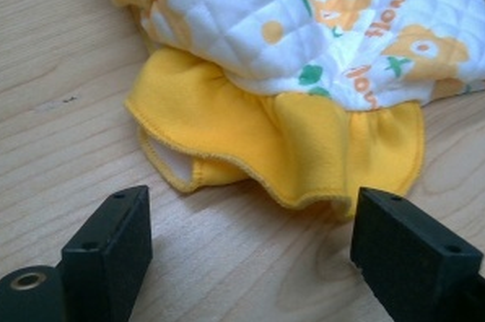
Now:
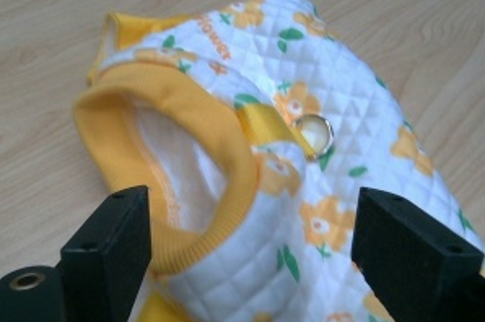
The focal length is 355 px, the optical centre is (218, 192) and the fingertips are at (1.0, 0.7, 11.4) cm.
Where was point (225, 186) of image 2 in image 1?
out of view
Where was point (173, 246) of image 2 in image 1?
out of view
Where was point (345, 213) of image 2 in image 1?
[356, 0]
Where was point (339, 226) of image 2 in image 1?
[350, 12]
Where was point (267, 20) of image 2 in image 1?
out of view
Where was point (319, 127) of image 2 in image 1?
out of view
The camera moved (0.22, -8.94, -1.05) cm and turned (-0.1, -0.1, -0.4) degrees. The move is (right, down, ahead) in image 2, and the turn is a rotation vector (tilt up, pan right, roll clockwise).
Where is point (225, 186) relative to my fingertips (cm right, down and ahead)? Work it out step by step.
Same point in image 1: out of view, so can't triangulate
Estimated depth ~ 11.9 cm
Right of the camera = (x - centre x) * depth / focal length = (225 - 218) * 11.9 / 355 = 0.2 cm
Down from the camera = (y - centre y) * depth / focal length = (186 - 192) * 11.9 / 355 = -0.2 cm
Offset = (right, down, depth) - fingertips = (0.2, -0.2, 11.9) - (1.0, 0.7, 11.4) = (-0.8, -0.9, 0.5) cm
Between the fingers? maybe
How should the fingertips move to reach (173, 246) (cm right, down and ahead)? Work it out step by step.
Same point in image 1: out of view, so can't triangulate
Estimated depth ~ 10.1 cm
Right of the camera = (x - centre x) * depth / focal length = (173 - 218) * 10.1 / 355 = -1.3 cm
Down from the camera = (y - centre y) * depth / focal length = (246 - 192) * 10.1 / 355 = 1.5 cm
Offset = (right, down, depth) - fingertips = (-1.3, 1.5, 10.1) - (1.0, 0.7, 11.4) = (-2.3, 0.8, -1.3) cm
Between the fingers? maybe
